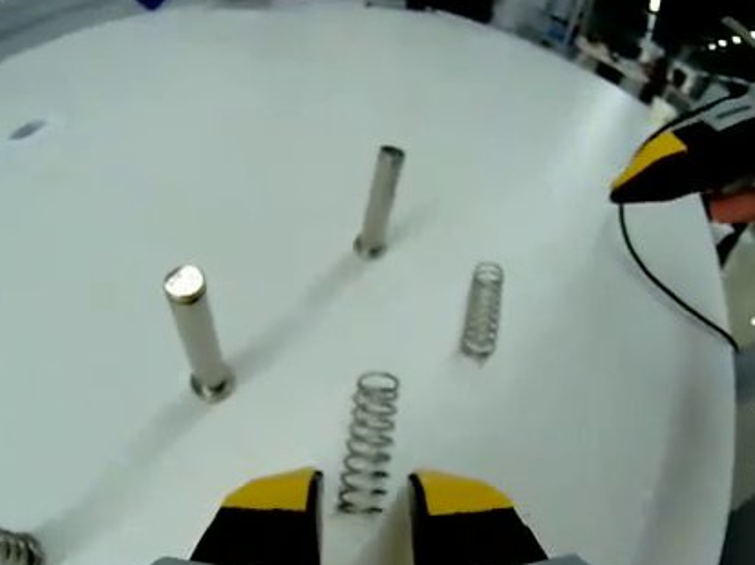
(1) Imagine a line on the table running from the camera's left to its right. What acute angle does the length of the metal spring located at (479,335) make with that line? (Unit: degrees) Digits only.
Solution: 73
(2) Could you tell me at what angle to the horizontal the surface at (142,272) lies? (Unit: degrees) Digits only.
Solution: 0
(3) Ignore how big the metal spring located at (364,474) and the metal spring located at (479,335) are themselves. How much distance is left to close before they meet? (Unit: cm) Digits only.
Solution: 3.5
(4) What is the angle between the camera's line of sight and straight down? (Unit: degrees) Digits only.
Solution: 44
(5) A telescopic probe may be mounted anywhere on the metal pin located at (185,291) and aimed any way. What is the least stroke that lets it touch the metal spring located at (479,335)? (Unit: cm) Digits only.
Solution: 9.6
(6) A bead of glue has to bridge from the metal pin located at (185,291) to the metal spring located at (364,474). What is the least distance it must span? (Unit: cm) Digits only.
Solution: 4.6
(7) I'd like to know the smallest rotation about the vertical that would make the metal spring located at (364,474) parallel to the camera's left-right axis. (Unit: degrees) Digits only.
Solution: 83
